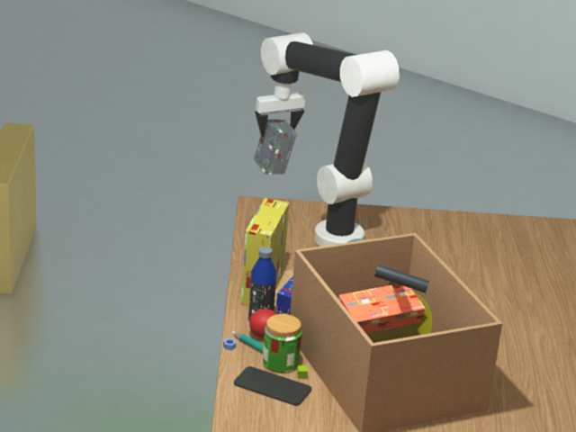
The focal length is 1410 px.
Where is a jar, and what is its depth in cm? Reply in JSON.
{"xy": [282, 343], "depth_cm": 306.0}
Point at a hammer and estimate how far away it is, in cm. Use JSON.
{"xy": [400, 279], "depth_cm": 288.2}
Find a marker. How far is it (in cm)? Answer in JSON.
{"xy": [249, 341], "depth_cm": 317.6}
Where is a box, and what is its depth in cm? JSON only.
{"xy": [267, 236], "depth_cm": 323.8}
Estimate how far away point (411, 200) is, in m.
5.453
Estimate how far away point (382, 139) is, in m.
5.934
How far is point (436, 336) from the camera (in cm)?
287.0
